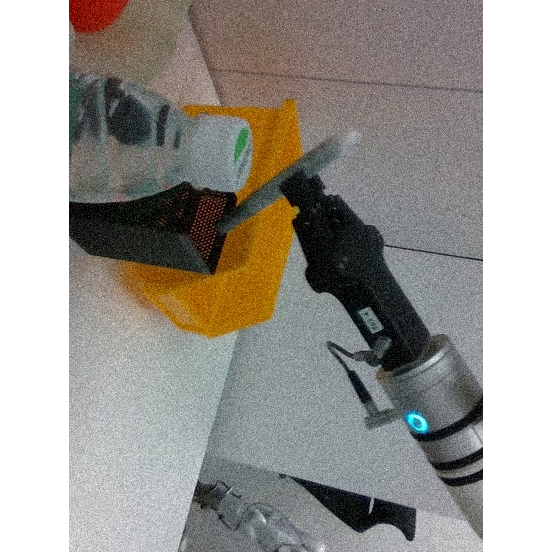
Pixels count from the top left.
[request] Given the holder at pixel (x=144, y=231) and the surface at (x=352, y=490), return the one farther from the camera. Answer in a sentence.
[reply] Of the two, the holder at pixel (x=144, y=231) and the surface at (x=352, y=490), the farther is the surface at (x=352, y=490).
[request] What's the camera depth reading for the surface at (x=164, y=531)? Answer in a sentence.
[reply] Measured from the camera, the surface at (x=164, y=531) is 73.5 cm away.
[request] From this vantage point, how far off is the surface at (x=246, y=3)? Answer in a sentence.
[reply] The surface at (x=246, y=3) is at a depth of 52.8 cm.
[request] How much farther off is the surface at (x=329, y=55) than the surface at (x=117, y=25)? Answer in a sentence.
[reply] The depth of the surface at (x=329, y=55) exceeds that of the surface at (x=117, y=25) by 17.2 cm.
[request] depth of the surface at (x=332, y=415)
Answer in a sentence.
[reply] Seen from the camera, the surface at (x=332, y=415) lies at a depth of 88.0 cm.
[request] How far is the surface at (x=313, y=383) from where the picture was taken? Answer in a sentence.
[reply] The estimated depth of the surface at (x=313, y=383) from the camera is 90.0 cm.
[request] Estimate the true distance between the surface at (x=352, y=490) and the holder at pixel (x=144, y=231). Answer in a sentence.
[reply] A straight line from the surface at (x=352, y=490) to the holder at pixel (x=144, y=231) would be 61.6 cm long.
